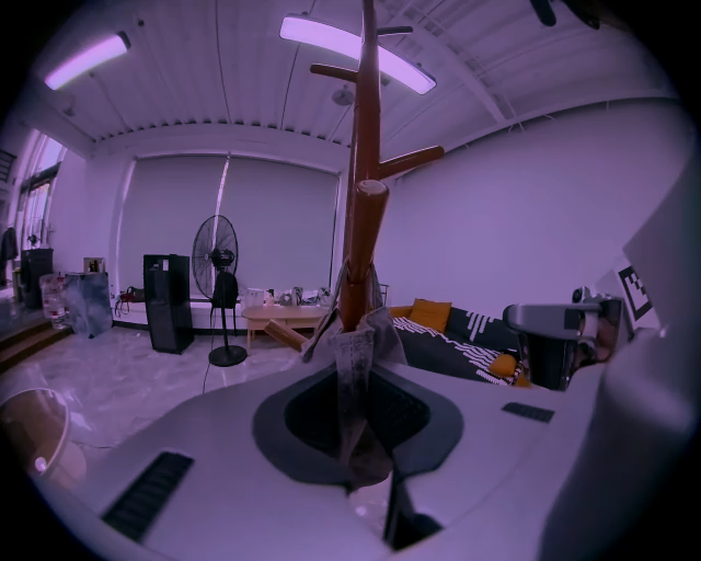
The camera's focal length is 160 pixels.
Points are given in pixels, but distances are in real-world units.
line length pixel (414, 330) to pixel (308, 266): 5.8 ft
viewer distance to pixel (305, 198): 7.7 ft
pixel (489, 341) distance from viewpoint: 4.3 ft
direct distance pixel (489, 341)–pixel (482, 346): 0.3 ft
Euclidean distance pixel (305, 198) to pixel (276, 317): 5.9 ft
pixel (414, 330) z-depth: 5.7 ft
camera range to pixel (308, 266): 8.2 ft
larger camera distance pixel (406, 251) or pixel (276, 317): pixel (406, 251)
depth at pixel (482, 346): 4.3 ft
